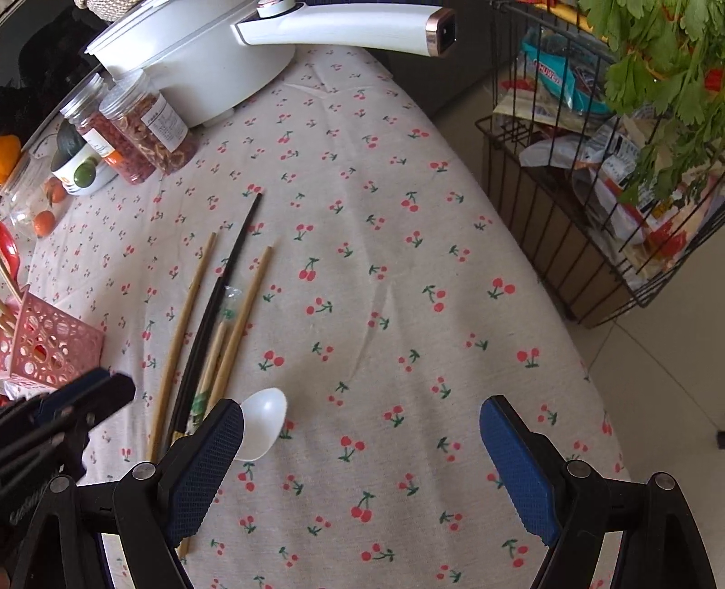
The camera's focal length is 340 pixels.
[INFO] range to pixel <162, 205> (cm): 29.7
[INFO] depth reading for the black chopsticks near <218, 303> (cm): 23.5
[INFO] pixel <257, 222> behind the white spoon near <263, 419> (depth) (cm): 7.3
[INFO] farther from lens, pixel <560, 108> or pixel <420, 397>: pixel <560, 108>
